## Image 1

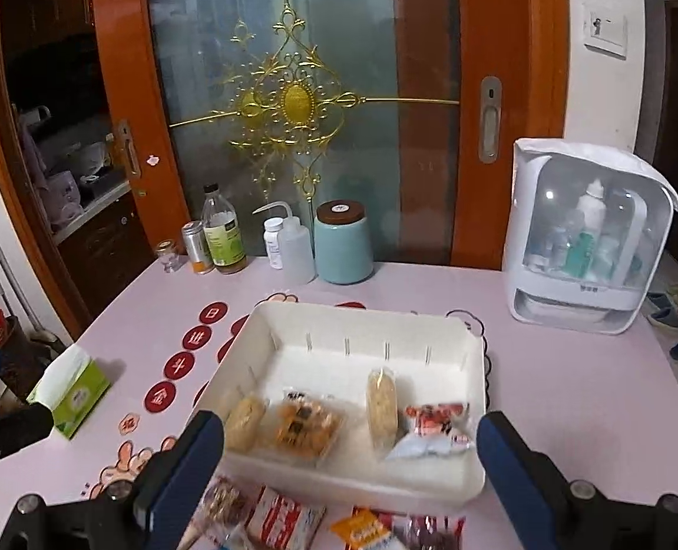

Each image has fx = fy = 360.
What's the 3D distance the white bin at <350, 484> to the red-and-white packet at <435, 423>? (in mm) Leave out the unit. 117
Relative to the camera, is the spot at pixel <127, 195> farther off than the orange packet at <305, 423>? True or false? True.
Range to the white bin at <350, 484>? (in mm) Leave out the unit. 286
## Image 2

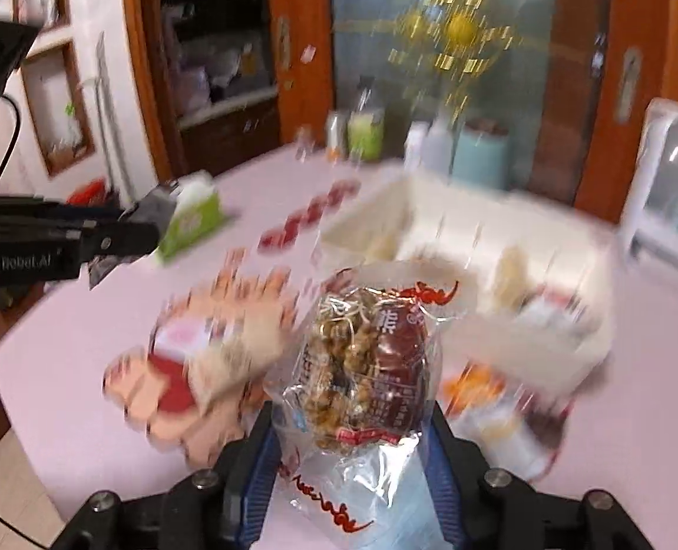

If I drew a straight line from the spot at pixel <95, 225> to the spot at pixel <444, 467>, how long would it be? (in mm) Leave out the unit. 174
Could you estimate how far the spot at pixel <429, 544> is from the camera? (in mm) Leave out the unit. 188
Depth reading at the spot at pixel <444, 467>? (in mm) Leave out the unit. 80
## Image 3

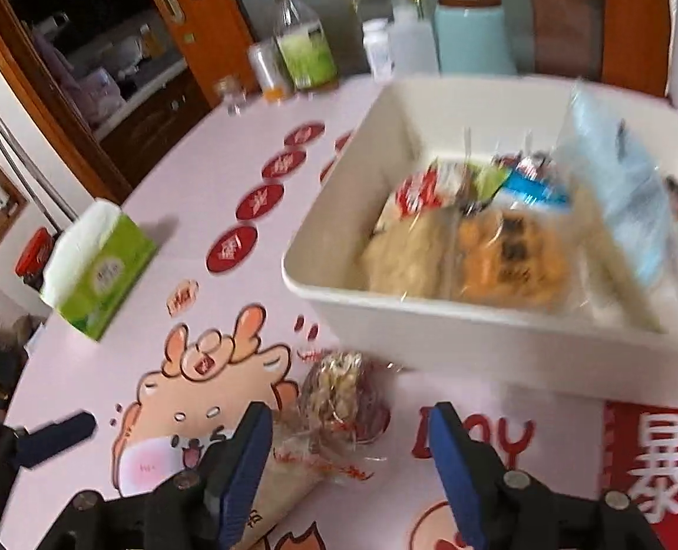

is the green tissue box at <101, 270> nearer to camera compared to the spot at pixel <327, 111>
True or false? True.
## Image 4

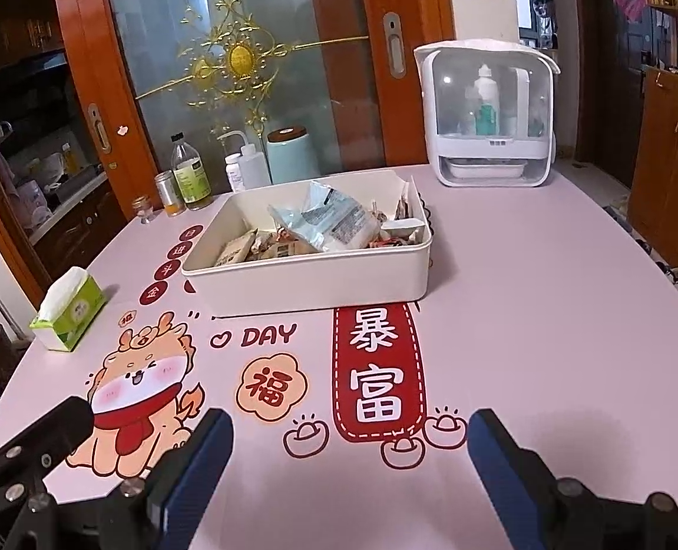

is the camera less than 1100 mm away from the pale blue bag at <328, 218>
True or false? True.
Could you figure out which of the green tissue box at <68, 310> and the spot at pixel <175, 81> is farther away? spot at pixel <175, 81>
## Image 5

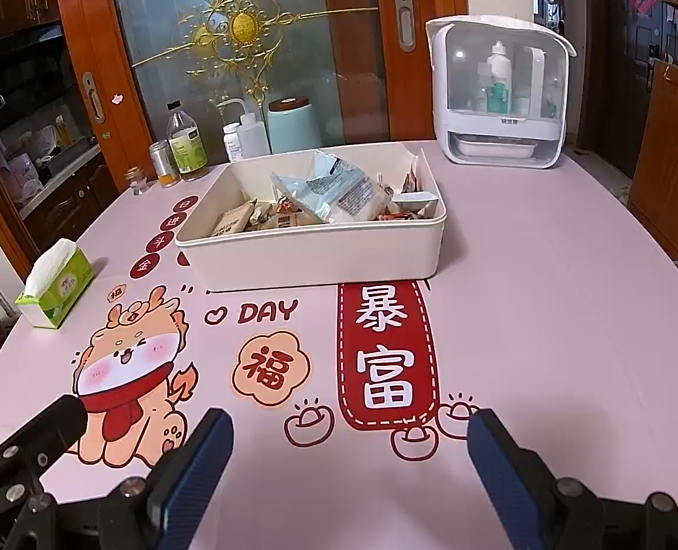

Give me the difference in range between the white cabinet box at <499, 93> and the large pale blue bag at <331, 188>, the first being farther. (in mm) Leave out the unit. 159
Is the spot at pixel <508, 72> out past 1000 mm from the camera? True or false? False.
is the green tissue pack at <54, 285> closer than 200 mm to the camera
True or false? False.
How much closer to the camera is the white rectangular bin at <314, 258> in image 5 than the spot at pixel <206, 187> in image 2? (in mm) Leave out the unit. 150
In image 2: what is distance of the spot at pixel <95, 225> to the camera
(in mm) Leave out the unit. 143
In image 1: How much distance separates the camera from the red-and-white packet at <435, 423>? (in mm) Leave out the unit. 349
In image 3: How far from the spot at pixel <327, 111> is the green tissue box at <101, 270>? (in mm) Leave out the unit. 370
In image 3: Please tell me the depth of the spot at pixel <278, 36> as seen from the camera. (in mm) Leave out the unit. 467
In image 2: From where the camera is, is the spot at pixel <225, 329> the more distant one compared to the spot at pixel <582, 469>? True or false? True.
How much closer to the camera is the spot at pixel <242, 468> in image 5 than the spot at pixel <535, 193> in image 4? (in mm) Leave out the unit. 383
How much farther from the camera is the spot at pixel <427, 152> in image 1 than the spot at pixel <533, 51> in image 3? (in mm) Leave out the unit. 195
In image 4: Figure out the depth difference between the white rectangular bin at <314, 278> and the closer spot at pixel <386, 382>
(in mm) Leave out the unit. 70
